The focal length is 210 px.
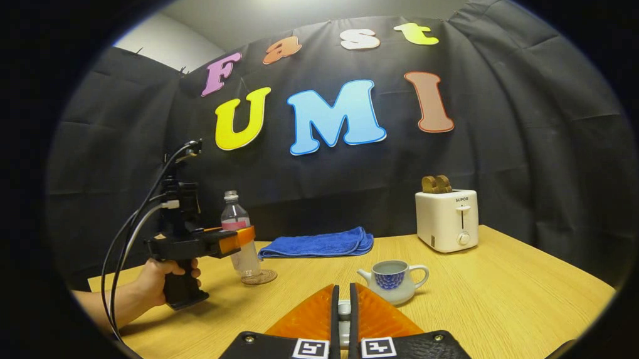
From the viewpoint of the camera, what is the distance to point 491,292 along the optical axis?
17.1 cm

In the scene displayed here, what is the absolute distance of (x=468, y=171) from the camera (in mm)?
581

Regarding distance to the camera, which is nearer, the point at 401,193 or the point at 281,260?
the point at 281,260

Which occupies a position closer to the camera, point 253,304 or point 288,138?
point 253,304

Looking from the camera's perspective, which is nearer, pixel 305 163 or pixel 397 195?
pixel 397 195

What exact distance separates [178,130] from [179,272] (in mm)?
1034

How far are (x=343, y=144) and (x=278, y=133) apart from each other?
0.258 m

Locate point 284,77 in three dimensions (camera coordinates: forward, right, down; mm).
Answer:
(807, -172, -535)

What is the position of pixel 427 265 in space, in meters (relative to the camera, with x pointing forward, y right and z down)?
(0.349, 0.231, 0.209)

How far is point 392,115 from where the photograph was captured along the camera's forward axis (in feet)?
2.175

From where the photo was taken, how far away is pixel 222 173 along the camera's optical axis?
80.2 centimetres

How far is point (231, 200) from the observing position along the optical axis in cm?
38.6

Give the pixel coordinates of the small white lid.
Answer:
(344, 308)

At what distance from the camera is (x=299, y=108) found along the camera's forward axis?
75.0 centimetres

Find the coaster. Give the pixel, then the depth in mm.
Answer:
(258, 277), 385 mm

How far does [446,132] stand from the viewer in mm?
614

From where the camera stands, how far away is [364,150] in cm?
67.4

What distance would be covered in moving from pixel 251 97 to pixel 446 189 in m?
0.870

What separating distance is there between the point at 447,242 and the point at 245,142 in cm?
79.4
